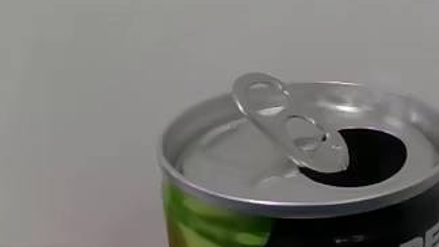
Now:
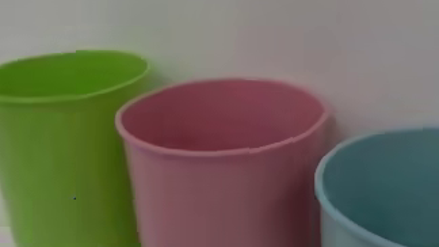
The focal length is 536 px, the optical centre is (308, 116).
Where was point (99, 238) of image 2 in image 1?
out of view
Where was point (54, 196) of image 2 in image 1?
out of view
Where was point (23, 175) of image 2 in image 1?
out of view
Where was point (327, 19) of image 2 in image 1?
[139, 174]
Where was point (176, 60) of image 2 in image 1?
out of view
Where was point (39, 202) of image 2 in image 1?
out of view
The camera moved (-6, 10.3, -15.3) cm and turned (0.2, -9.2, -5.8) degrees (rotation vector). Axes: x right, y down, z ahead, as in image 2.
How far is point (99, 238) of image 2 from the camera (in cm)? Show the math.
In image 1: out of view, so can't triangulate
Depth by eye ≈ 51.6 cm
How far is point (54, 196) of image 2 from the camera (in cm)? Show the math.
In image 1: out of view, so can't triangulate
Depth by eye ≈ 48.8 cm
